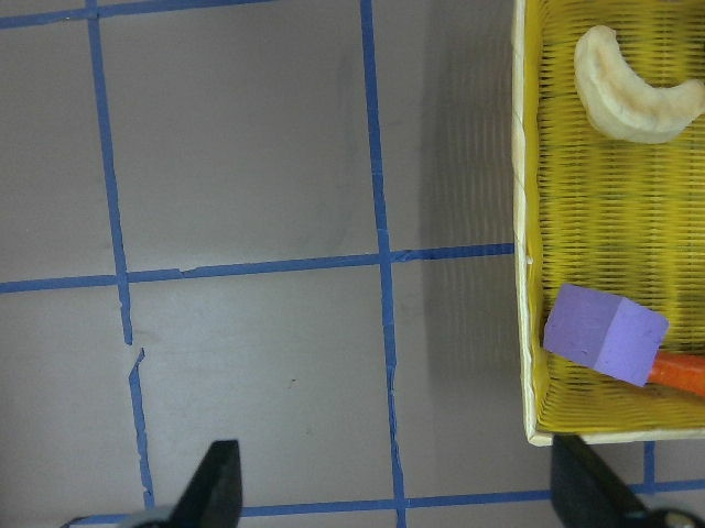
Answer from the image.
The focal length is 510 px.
The spot at pixel (661, 363) is how far from the camera? Tell me briefly.
Answer: Depth: 43.6 cm.
The spot at pixel (311, 365) is how far from the camera? Tell me briefly.
Answer: Somewhere near 48.0 cm.
Determine the distance from the spot at pixel (282, 190) to the spot at pixel (593, 344). Tell me briefly.
Answer: About 28.7 cm apart.
When you look at this photo, can you tell me which of the two, the spot at pixel (384, 444) or the spot at pixel (593, 344), is positioned farther away from the camera that took it? Answer in a sentence.
Answer: The spot at pixel (384, 444) sits farther back.
Looking at this photo, what's the depth of the spot at pixel (4, 112)? Tell me briefly.
Answer: Close to 46.3 cm.
Tell me the distance from the viewpoint to the spot at pixel (282, 190). Answer in a sentence.
Answer: The camera is 46.3 cm from the spot at pixel (282, 190).
Guess how far the spot at pixel (122, 459) is from the lens. Answer in a sentence.
Answer: That's 49.6 cm.
